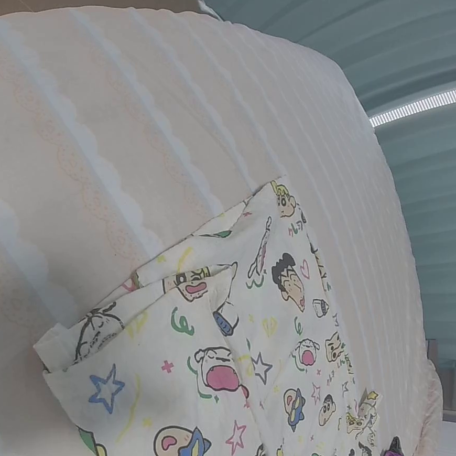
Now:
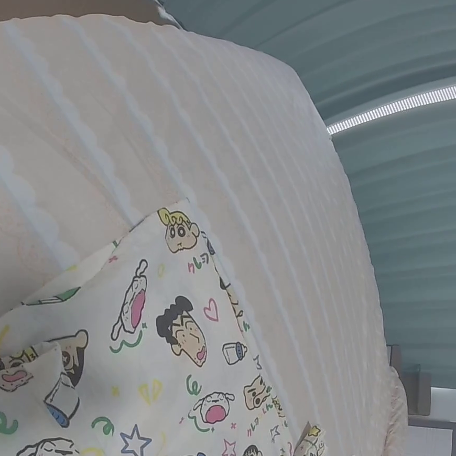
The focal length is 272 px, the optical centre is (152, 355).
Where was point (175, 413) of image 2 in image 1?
[285, 348]
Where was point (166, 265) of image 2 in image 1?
[276, 226]
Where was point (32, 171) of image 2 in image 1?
[185, 136]
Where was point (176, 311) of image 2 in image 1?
[283, 265]
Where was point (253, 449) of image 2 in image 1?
[330, 399]
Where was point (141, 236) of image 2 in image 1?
[263, 200]
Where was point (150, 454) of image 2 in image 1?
[270, 379]
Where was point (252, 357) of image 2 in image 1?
[332, 315]
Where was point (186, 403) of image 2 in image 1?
[291, 342]
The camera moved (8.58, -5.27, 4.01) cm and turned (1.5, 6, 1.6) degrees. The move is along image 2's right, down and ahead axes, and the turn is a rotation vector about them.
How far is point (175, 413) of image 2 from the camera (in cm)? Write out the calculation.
In image 1: (285, 348)
Lens distortion: too large to triangulate
Depth by eye ≈ 22.7 cm
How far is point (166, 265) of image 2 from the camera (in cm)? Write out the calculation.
In image 1: (276, 226)
Lens distortion: too large to triangulate
Depth by eye ≈ 22.4 cm
